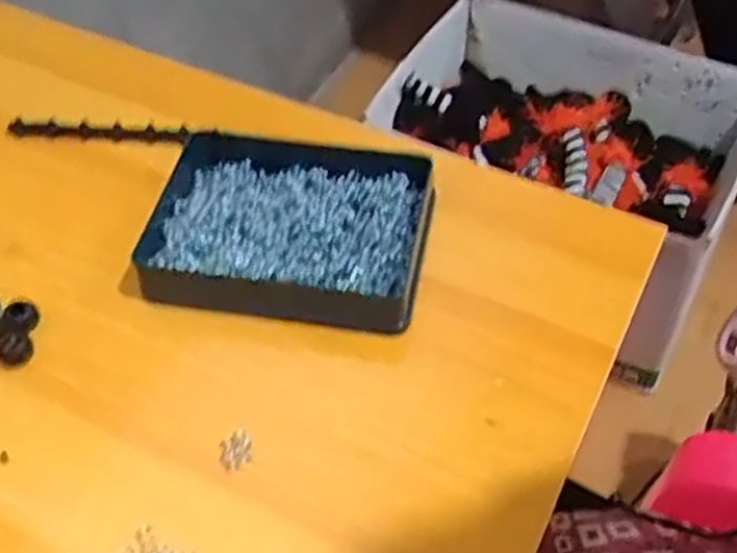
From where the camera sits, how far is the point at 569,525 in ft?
1.44

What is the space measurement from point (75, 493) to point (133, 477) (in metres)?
0.03

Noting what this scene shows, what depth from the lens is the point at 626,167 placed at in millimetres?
930

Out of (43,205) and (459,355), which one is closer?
(459,355)

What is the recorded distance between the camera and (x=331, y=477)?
0.39m

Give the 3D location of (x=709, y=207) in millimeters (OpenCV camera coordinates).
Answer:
(365, -74, 874)

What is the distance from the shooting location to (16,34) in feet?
2.04

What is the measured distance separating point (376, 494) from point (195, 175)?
22.6 cm

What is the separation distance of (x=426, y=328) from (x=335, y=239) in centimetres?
7.6

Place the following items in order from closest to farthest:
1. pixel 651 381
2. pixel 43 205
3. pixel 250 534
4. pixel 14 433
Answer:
1. pixel 250 534
2. pixel 14 433
3. pixel 43 205
4. pixel 651 381

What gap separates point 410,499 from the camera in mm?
383

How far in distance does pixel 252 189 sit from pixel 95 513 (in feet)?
0.66

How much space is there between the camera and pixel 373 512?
379 millimetres

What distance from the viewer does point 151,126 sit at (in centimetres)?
54.0

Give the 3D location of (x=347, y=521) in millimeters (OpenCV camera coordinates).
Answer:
(-9, 110, 377)

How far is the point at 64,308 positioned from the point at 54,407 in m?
0.06

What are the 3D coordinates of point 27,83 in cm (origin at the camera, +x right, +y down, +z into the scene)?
(-23.0, -13.0, 57.8)

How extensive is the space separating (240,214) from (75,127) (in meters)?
0.14

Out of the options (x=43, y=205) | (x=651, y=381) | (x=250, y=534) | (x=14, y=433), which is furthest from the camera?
(x=651, y=381)

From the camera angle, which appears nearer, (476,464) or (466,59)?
(476,464)

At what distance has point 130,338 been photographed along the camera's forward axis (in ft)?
1.47

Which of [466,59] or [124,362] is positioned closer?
[124,362]

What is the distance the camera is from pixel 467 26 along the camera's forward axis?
1.02m
